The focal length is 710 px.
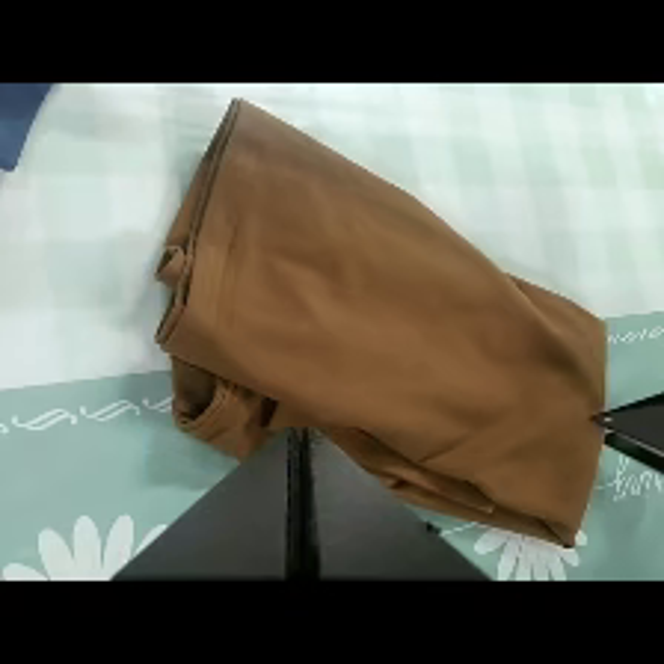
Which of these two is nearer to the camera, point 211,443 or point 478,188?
point 211,443

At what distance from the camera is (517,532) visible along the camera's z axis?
49.1cm

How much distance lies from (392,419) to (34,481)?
20.4 cm

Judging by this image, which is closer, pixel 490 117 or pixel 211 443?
pixel 211 443

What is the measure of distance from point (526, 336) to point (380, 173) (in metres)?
0.154

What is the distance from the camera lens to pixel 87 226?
0.398m

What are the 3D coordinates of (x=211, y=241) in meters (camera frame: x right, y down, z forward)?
(-0.055, -0.057, 0.400)

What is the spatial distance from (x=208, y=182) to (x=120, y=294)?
83 millimetres

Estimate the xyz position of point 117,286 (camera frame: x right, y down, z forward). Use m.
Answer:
(-0.108, -0.032, 0.400)

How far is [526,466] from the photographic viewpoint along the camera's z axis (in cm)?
48.4

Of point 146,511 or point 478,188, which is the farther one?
point 478,188

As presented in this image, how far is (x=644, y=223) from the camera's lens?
0.652 metres

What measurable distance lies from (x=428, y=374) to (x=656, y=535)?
0.921 feet

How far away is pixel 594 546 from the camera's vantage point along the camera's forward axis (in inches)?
21.46

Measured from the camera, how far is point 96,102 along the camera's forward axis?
41.5 cm

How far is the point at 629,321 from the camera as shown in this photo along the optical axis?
616mm

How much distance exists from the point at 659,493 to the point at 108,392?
462mm

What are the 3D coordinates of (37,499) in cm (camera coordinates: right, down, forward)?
(-13.7, 7.9, 35.8)

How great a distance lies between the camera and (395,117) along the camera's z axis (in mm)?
528

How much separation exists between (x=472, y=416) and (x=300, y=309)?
13.9 centimetres

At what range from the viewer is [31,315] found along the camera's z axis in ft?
1.228
